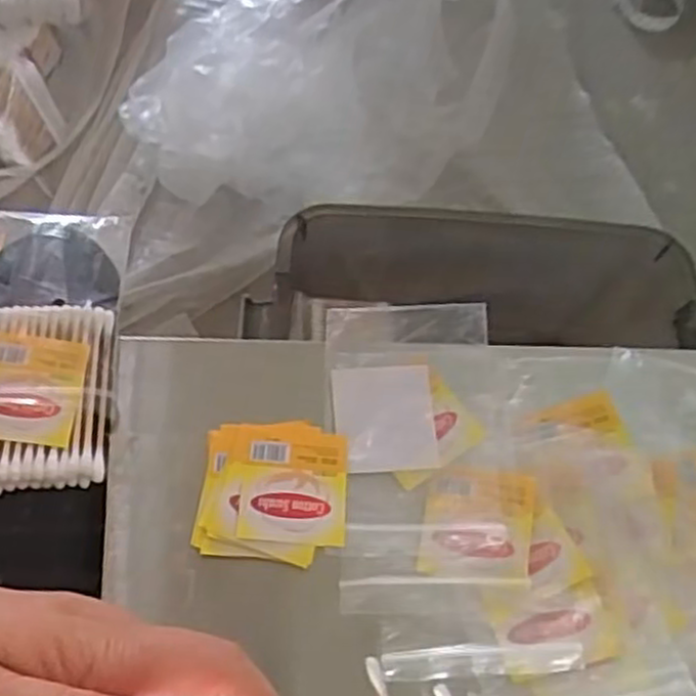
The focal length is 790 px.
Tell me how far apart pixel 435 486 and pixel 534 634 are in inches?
2.43

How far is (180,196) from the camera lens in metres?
0.83

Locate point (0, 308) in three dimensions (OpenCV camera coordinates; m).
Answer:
(-0.139, -0.016, 0.308)

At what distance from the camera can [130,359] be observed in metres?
0.32

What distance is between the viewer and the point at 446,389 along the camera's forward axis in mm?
319

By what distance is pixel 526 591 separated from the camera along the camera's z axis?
0.29m

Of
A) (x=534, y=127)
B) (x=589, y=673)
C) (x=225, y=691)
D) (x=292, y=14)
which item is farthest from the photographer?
(x=534, y=127)

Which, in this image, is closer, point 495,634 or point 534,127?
point 495,634

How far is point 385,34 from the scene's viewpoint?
800mm

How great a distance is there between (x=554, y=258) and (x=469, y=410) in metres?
0.45

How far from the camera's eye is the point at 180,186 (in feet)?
2.67

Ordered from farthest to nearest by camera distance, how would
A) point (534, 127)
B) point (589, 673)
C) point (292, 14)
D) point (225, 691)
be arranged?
1. point (534, 127)
2. point (292, 14)
3. point (589, 673)
4. point (225, 691)

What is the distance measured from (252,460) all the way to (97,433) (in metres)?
0.06

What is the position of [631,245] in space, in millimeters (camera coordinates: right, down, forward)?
(249, -91, 715)

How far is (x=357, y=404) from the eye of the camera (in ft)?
1.03

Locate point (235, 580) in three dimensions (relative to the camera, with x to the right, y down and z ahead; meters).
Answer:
(-0.041, 0.085, 0.285)

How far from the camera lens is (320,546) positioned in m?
0.29

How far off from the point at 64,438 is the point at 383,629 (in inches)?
5.34

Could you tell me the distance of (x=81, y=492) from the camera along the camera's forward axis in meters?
0.29

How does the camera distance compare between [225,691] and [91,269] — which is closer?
[225,691]

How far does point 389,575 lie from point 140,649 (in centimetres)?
10.6

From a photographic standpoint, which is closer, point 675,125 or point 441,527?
point 441,527

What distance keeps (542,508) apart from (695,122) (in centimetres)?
84.6
